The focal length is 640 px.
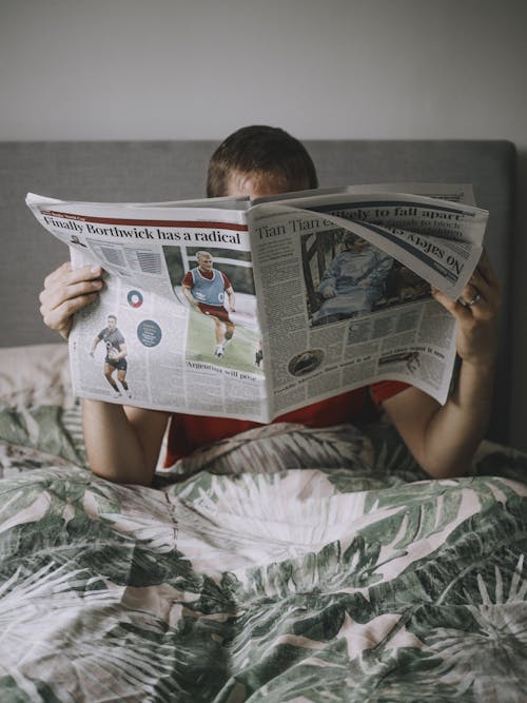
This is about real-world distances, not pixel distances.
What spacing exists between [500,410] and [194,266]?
3.23 ft

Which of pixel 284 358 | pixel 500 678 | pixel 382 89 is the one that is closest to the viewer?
pixel 500 678

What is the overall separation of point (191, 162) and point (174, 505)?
79 cm

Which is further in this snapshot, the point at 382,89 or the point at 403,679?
the point at 382,89

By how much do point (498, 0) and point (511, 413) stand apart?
0.99m

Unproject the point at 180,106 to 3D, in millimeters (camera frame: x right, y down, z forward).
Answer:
(-189, -559, 1465)

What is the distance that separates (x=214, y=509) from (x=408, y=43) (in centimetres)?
115

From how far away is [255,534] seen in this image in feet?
2.79

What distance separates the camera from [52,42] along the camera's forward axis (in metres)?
1.42

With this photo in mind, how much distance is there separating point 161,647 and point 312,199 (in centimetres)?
46

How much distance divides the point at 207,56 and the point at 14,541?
1158 mm

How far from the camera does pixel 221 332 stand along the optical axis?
781 mm

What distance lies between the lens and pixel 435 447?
3.26ft

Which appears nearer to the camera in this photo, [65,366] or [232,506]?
[232,506]

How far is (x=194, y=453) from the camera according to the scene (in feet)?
3.41

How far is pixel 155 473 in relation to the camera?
1050 mm

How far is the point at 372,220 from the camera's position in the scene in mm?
702

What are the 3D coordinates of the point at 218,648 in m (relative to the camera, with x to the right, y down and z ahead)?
(-0.04, 0.29, 0.63)

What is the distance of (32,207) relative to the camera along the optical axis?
72 centimetres

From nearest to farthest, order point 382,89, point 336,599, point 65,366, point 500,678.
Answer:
point 500,678, point 336,599, point 65,366, point 382,89

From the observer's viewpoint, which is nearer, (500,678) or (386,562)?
(500,678)

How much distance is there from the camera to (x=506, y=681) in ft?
1.71

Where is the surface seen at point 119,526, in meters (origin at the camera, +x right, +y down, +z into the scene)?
(-0.17, 0.21, 0.78)
